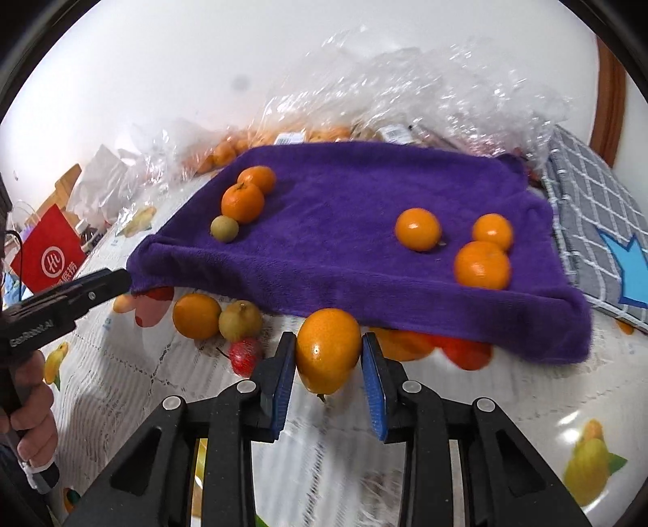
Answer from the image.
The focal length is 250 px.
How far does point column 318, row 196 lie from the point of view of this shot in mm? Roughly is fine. Roughly 250 mm from the viewpoint.
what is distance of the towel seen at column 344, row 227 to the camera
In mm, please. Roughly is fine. Around 210 mm.
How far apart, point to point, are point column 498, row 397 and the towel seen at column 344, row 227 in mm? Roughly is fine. Just about 174 mm.
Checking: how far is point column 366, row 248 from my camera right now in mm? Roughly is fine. I'd estimate 191 mm.
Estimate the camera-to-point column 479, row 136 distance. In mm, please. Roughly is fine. Around 250 mm.
